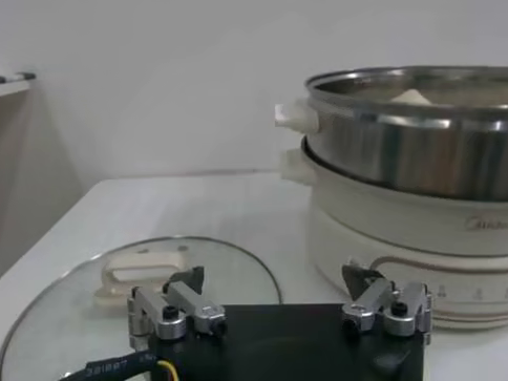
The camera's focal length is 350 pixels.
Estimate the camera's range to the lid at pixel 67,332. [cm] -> 35.4 centimeters
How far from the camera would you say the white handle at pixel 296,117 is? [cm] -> 35.3 centimeters
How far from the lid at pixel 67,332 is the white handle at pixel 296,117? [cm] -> 32.4 centimeters
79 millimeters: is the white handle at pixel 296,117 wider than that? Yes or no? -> no
